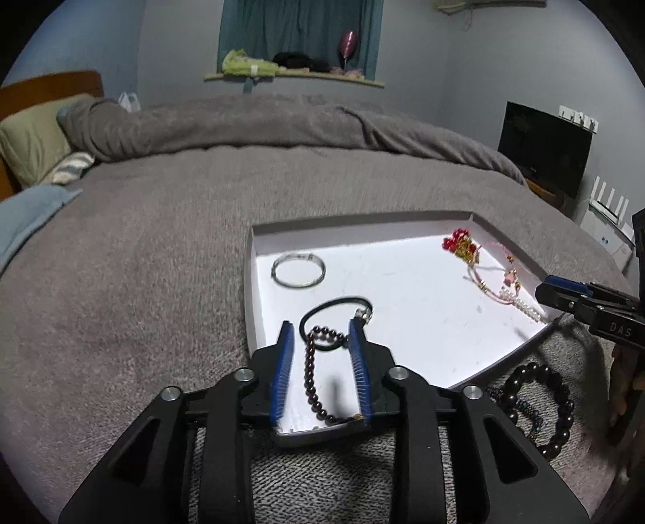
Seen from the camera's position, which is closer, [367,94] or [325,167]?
[325,167]

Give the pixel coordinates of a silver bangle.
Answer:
(298,271)

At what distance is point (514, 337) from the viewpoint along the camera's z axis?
170mm

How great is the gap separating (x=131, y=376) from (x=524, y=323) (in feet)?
1.12

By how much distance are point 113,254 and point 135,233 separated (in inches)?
1.86

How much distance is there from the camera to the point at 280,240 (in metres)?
0.24

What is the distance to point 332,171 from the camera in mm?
489

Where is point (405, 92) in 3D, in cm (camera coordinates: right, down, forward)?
(81.7, -172.2, 191.8)

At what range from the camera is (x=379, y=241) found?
10.91 inches

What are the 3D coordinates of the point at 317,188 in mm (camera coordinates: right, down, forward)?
(-9, -131, 401)

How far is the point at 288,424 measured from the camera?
0.391ft

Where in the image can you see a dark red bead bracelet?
[312,375]

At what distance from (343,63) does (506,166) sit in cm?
232.2

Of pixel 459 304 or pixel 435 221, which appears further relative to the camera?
pixel 435 221

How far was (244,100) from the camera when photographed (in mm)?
858

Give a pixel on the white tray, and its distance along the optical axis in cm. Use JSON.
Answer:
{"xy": [423, 298], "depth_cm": 20.9}

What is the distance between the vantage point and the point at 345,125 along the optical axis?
0.65 m

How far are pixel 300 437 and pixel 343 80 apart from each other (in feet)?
8.07

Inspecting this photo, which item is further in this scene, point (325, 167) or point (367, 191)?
point (325, 167)

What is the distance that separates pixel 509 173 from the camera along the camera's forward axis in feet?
2.47
